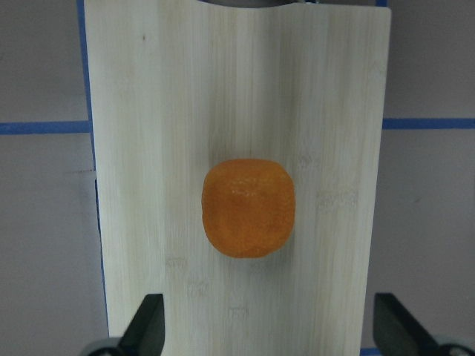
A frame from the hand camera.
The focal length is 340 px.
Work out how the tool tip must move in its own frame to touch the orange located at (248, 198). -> 0.7 cm to the left, 3.6 cm up, 7.5 cm forward
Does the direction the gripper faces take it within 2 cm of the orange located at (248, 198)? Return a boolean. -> False
